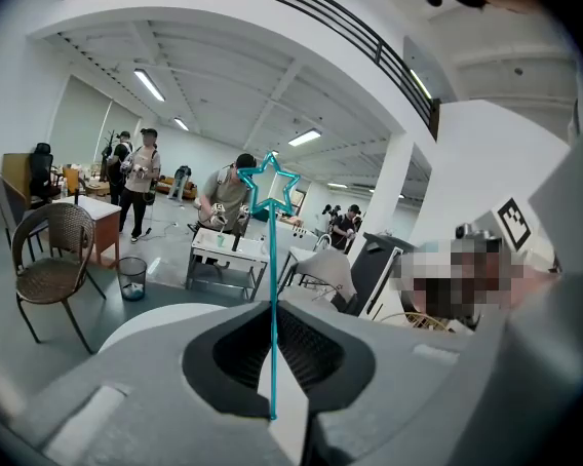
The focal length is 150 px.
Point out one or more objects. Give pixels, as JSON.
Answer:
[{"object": "star stick", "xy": [273, 272]}]

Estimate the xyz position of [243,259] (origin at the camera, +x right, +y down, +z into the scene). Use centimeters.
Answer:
(-41.4, 23.2, 130.5)

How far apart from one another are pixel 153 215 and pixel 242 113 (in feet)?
10.340

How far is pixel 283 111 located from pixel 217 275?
303.5 centimetres

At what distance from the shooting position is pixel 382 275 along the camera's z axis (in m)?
1.128

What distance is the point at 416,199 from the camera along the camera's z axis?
4.181m

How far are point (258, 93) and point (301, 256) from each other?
8.437 feet

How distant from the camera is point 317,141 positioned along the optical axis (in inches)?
135.09

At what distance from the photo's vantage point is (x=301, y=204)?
202.78 inches

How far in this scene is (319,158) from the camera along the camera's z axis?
406.8 centimetres

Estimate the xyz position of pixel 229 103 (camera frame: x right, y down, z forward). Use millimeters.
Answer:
(-1267, -2773, 2515)

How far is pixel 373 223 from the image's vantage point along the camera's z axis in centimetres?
179.5

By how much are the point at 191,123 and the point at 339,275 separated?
19.375 feet

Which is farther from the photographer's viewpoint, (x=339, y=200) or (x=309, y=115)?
(x=339, y=200)

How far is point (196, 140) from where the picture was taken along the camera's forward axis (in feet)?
13.737

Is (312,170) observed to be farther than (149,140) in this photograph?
Yes

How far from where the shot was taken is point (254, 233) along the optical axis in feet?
14.371

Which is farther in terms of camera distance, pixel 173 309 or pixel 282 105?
pixel 282 105
